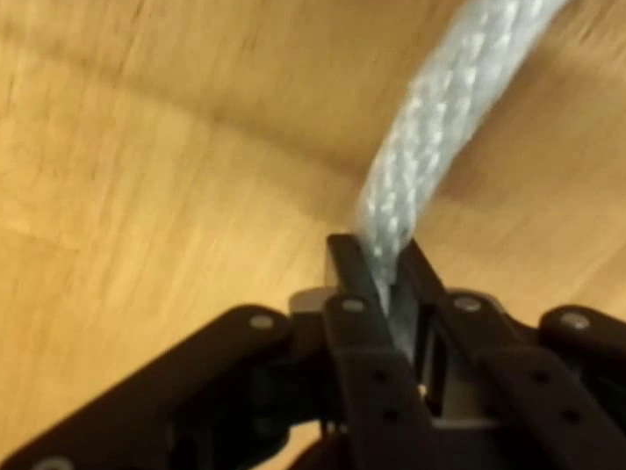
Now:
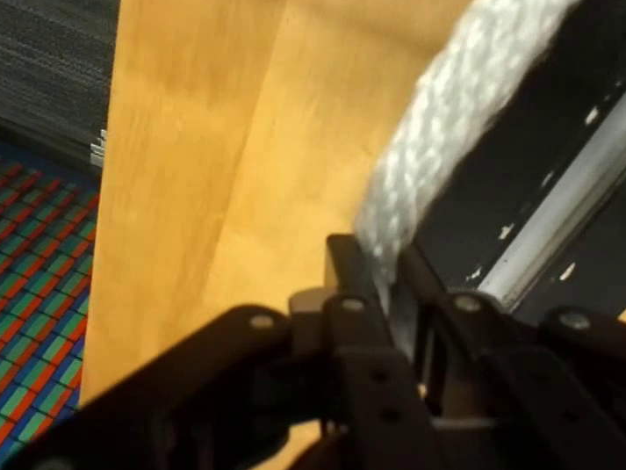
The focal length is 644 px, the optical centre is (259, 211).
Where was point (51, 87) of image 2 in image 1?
out of view
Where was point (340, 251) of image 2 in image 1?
on the gripper
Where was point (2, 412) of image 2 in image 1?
out of view
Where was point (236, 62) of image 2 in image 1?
out of view
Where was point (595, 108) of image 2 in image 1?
out of view
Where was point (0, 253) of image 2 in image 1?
out of view
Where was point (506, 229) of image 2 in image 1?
out of view
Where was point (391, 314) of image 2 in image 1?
on the gripper
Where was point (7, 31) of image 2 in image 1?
out of view
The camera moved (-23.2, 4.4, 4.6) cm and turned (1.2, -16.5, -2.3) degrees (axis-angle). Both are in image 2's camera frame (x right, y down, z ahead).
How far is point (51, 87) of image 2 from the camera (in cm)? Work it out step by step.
Match in image 1: out of view, so can't triangulate
Depth by eye ~ 135.4 cm
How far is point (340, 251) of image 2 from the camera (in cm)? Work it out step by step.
Match in image 1: it moves with the camera, so can't triangulate
Depth by eye ~ 15.8 cm
